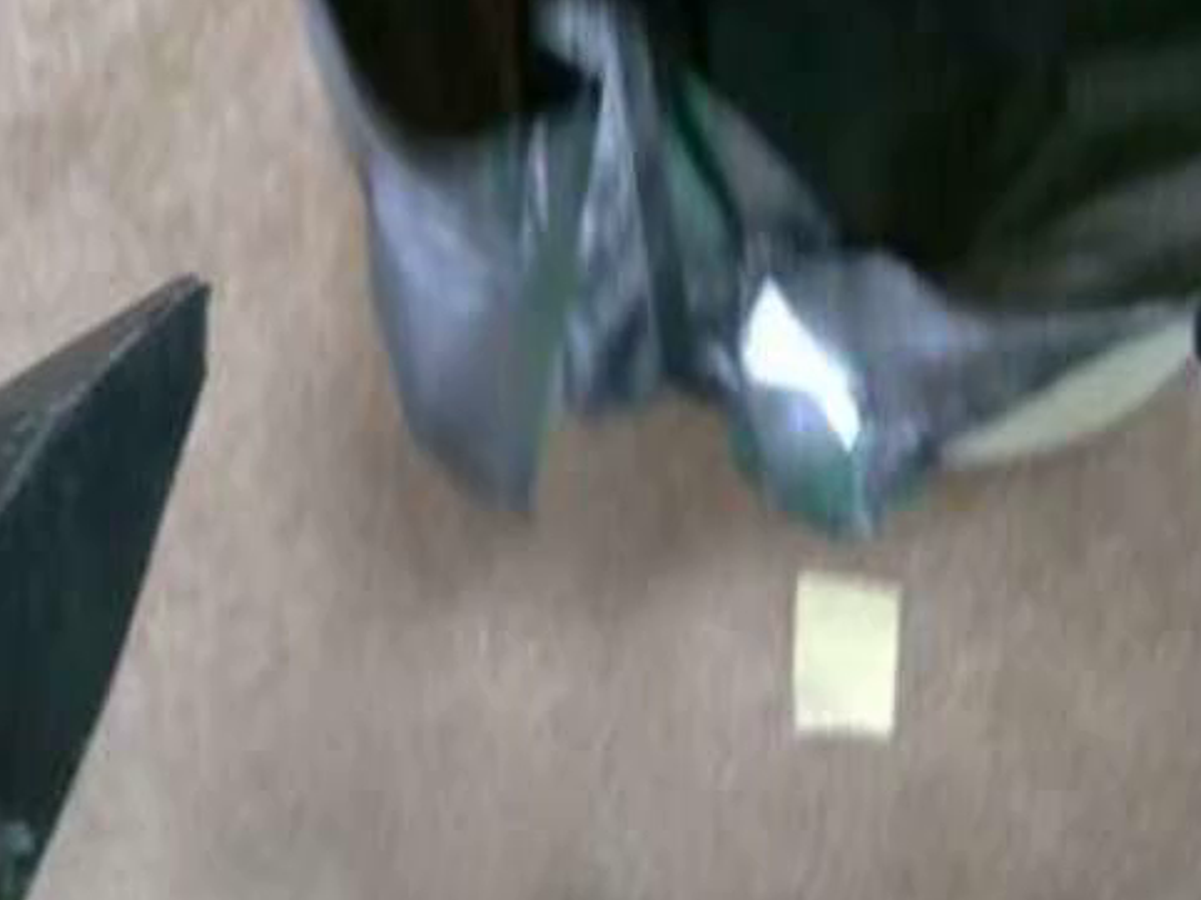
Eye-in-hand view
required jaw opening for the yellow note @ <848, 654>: 4 cm
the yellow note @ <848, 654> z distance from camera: 43 cm
